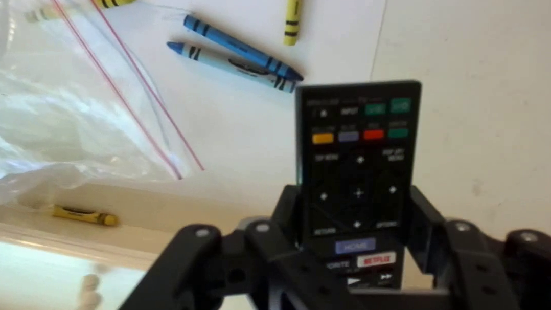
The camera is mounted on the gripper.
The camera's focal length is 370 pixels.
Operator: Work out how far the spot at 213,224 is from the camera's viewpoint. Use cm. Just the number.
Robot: 33.0
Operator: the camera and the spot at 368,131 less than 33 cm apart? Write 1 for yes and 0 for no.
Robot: 1
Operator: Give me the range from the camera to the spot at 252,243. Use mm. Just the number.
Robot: 117
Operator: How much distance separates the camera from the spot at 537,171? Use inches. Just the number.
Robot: 10.5
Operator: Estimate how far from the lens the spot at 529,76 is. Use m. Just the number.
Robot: 0.236
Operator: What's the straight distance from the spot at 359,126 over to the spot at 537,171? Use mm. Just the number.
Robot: 199
